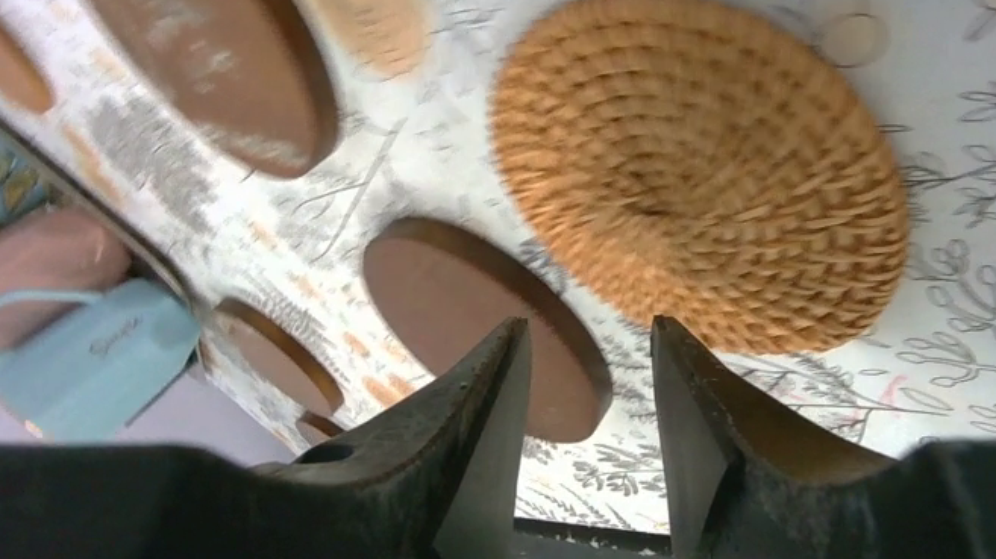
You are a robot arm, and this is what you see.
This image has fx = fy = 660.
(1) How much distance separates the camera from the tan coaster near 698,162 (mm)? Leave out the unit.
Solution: 134
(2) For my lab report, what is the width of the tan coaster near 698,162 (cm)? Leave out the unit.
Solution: 9.4
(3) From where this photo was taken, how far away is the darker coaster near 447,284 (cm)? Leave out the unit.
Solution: 22.2
